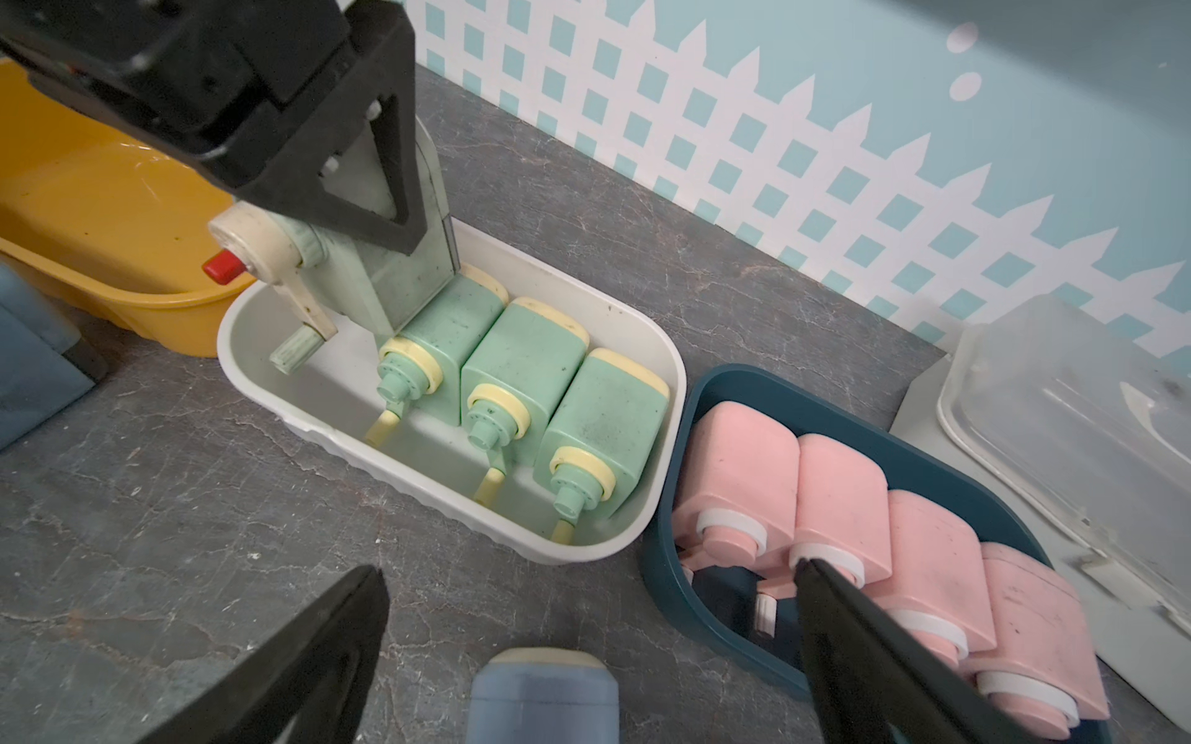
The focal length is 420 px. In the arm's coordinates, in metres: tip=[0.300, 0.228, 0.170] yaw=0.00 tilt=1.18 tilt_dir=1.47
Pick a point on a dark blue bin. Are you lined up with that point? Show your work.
Dark blue bin: at (729, 380)
Spot straight below the gripper: (539, 649)
Offset right in the picture ≈ 0.123 m
Offset up in the picture ≈ 0.152 m
Picture right, in the arm's axes = (cos(yaw), sin(yaw)) = (cos(0.00), sin(0.00)) = (1.000, 0.000)
Picture up, in the arm's axes = (-sin(yaw), cos(yaw)) = (0.000, 1.000)
Move = offset right × picture right + offset up × picture up = 0.123 × (1.000, 0.000) + 0.152 × (0.000, 1.000) = (0.123, 0.152) m
New position = tip + move = (0.300, 0.228) + (0.123, 0.152) = (0.423, 0.380) m
Distance to move = √(0.123² + 0.152²) = 0.196 m
Lined up (within 0.02 m)? 0.196 ≥ 0.02, so no
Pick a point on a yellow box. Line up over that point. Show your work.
Yellow box: at (105, 210)
Spot straight below the gripper: (539, 649)
Offset right in the picture ≈ -0.325 m
Offset up in the picture ≈ 0.245 m
Picture right, in the arm's axes = (cos(yaw), sin(yaw)) = (cos(0.00), sin(0.00)) = (1.000, 0.000)
Picture up, in the arm's axes = (-sin(yaw), cos(yaw)) = (0.000, 1.000)
Move = offset right × picture right + offset up × picture up = -0.325 × (1.000, 0.000) + 0.245 × (0.000, 1.000) = (-0.325, 0.245) m
New position = tip + move = (0.300, 0.228) + (-0.325, 0.245) = (-0.025, 0.473) m
Distance to move = √((-0.325)² + 0.245²) = 0.407 m
Lined up before the move (within 0.02 m)? 0.407 ≥ 0.02, so no
